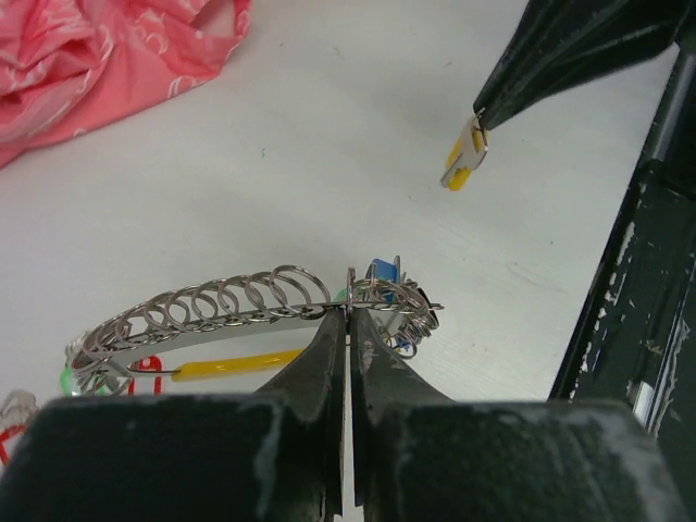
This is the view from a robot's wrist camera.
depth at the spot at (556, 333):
34.3 centimeters
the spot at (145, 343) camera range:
15.5 centimeters
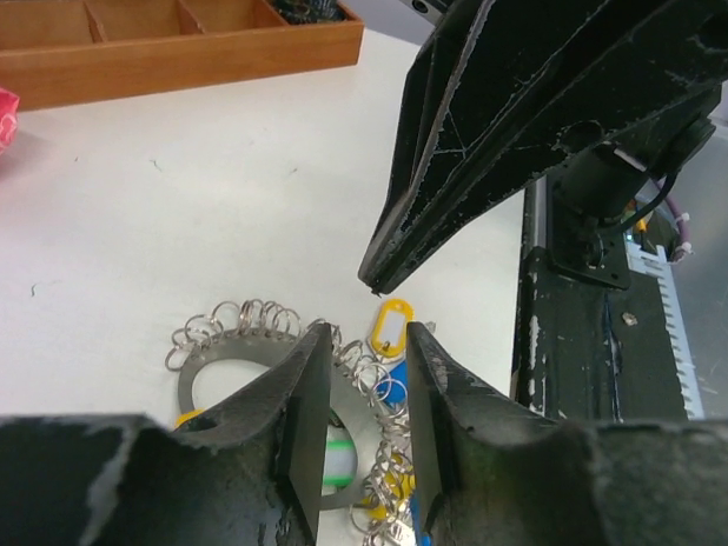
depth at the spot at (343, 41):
50.0 centimeters
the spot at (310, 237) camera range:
35.3 centimeters
